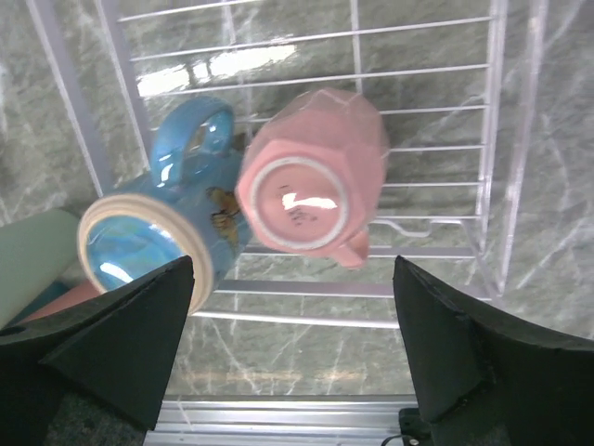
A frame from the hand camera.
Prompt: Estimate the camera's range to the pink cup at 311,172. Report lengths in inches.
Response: Its depth is about 6.5 in.

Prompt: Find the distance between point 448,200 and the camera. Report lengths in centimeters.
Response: Estimated at 31.6 cm.

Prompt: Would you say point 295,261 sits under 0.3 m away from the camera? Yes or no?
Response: no

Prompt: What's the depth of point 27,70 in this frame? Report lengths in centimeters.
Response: Point 27,70 sits about 34.0 cm away.

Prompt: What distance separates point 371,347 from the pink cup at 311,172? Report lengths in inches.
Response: ~11.7 in

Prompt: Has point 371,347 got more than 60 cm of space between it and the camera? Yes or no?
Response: no

